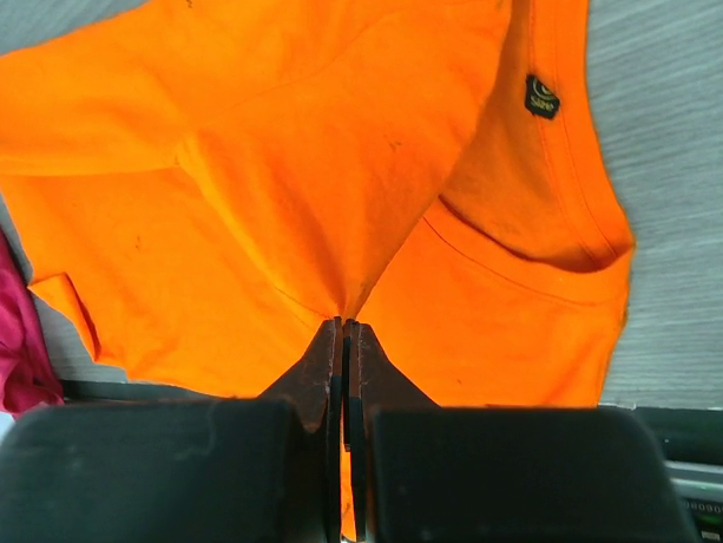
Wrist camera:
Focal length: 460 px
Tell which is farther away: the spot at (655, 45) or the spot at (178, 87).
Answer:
the spot at (178, 87)
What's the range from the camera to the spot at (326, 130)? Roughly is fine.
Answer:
19cm
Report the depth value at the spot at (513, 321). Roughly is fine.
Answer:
25cm
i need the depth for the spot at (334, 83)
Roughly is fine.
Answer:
20cm
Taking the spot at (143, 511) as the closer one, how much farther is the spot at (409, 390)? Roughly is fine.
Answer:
6cm
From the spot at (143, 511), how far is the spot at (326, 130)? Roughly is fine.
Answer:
18cm
